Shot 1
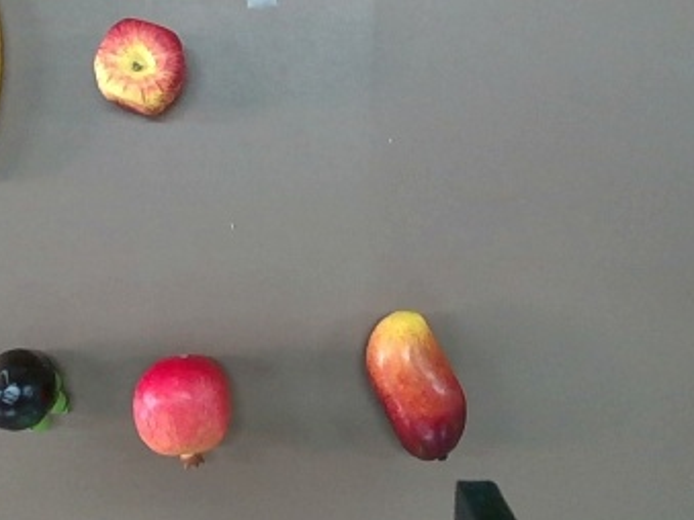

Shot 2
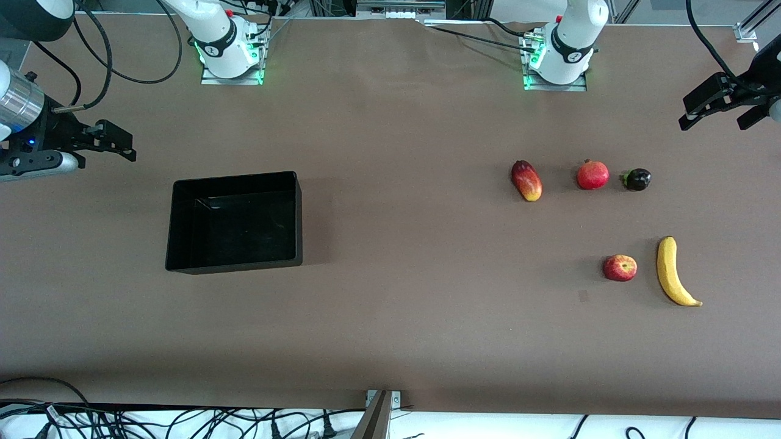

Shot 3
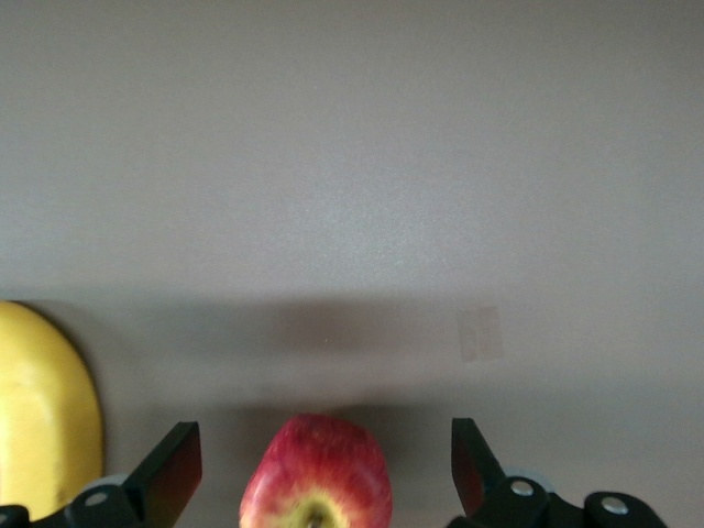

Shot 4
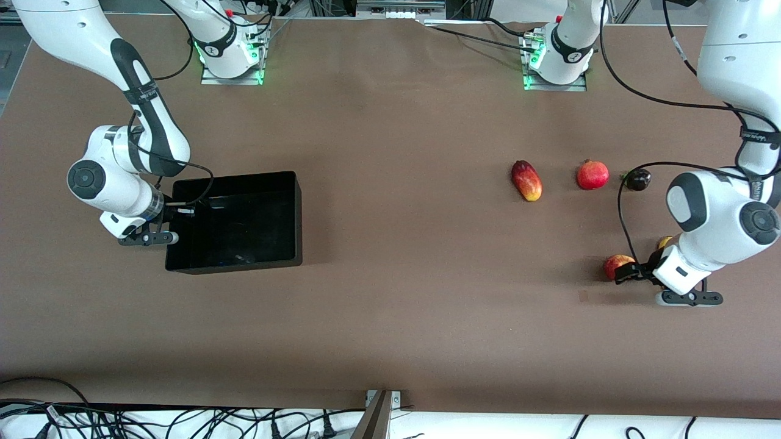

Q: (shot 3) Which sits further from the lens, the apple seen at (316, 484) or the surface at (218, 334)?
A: the surface at (218, 334)
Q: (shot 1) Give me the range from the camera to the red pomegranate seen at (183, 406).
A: 599mm
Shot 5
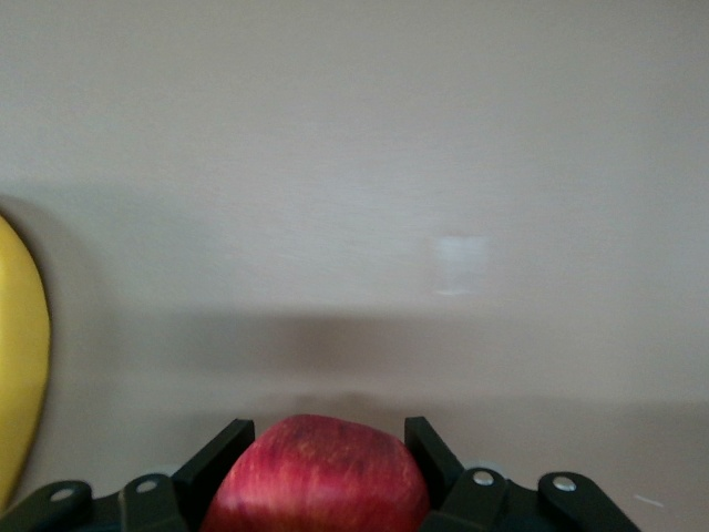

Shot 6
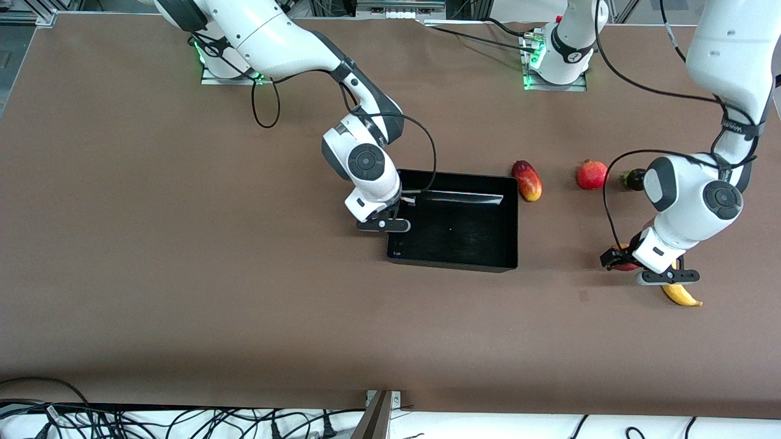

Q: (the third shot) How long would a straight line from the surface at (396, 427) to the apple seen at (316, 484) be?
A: 74mm
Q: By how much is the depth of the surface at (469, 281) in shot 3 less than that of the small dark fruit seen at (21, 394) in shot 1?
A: 359mm
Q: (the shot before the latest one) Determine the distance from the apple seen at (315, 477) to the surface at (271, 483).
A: 11mm
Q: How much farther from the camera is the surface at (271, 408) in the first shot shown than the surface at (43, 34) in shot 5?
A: 463mm
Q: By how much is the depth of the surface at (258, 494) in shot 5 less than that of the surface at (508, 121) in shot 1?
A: 545mm
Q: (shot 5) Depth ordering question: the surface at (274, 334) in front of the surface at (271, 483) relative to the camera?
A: no
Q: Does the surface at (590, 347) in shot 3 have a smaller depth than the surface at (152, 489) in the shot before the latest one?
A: no
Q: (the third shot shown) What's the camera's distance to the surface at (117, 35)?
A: 226mm
